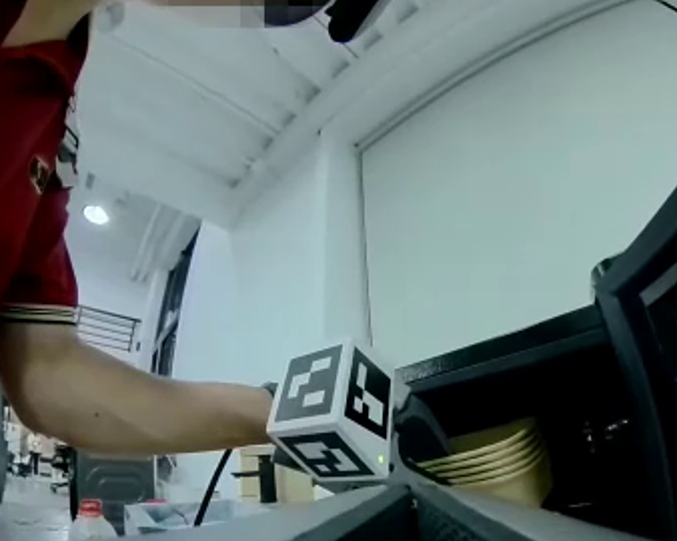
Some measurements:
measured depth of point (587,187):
74.2 cm.
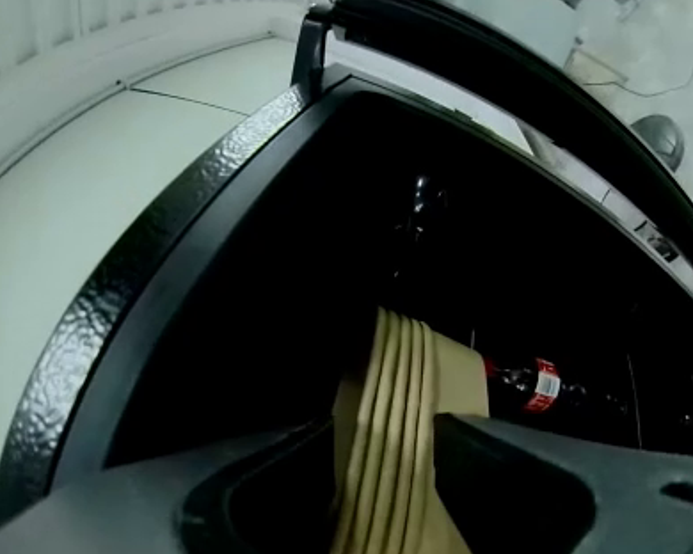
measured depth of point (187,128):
106.4 cm.
